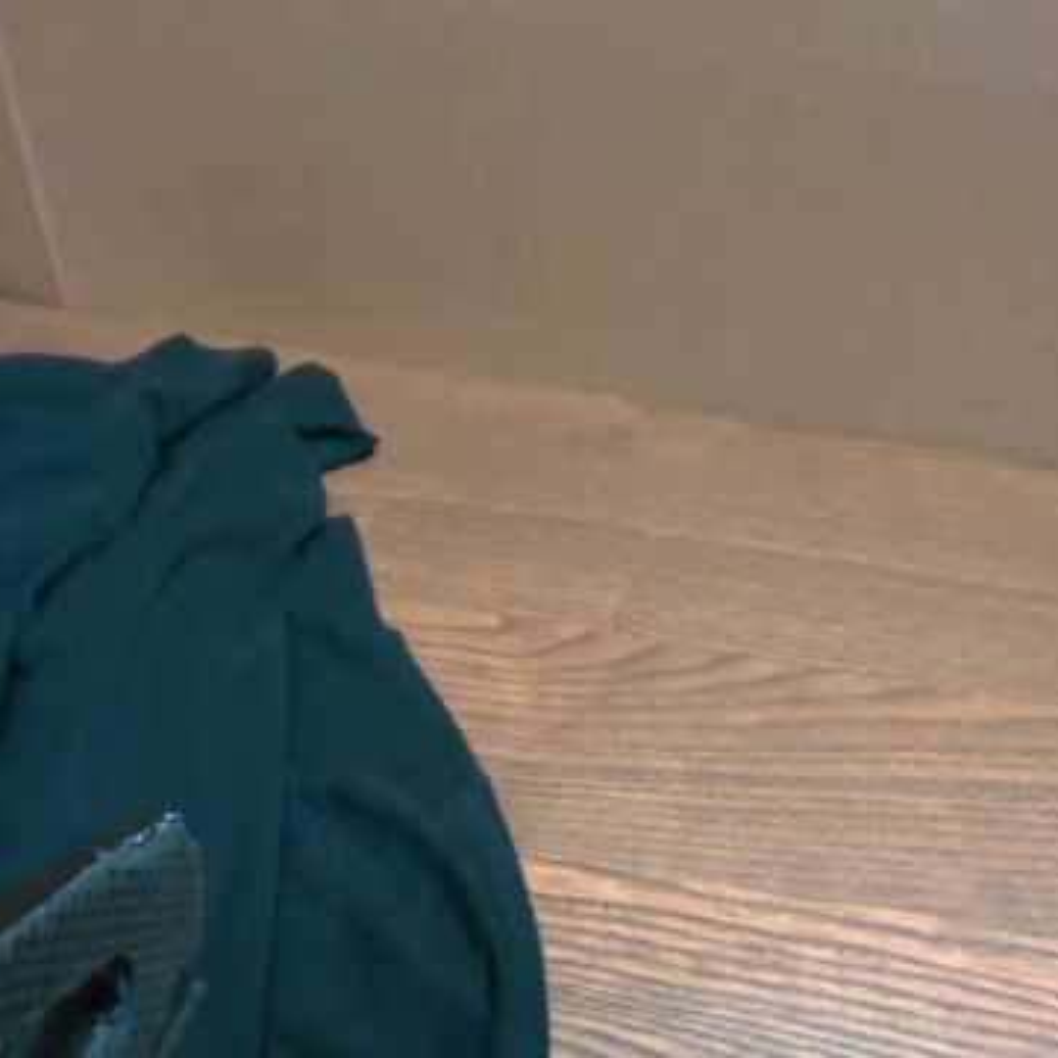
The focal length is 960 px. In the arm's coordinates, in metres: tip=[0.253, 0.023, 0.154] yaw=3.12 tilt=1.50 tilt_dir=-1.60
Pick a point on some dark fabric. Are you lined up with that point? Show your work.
Dark fabric: at (57, 645)
Where the gripper would land, going straight down: below the image
Gap right in the image ≈ -0.188 m
Gap up in the image ≈ 0.200 m
Image right, in the arm's axes = (cos(yaw), sin(yaw)) = (cos(3.12), sin(3.12)) = (-1.000, 0.022)
Image up, in the arm's axes = (-sin(yaw), cos(yaw)) = (-0.022, -1.000)
Move = gap right * image right + gap up * image up = -0.188 * (-1.000, 0.022) + 0.200 * (-0.022, -1.000) = (0.184, -0.204) m
Goal = tip + move = (0.253, 0.023) + (0.184, -0.204) = (0.437, -0.181) m
Length of the move = sqrt(0.184^2 + (-0.204)^2) = 0.275 m
Lined up (within 0.02 m)? 0.275 >= 0.02, so no
